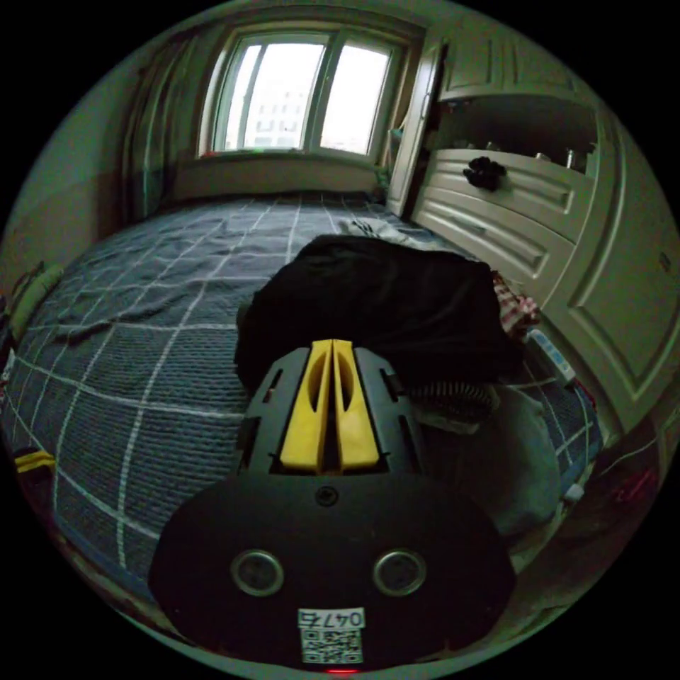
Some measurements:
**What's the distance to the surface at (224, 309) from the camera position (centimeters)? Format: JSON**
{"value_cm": 39.2}

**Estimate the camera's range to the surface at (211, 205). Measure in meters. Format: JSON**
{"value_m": 1.174}

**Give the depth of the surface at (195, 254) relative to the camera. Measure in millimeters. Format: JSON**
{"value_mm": 571}

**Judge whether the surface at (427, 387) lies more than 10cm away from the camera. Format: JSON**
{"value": true}

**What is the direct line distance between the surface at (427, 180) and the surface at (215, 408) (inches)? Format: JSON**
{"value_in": 61.8}

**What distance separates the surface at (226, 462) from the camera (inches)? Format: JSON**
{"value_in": 7.8}

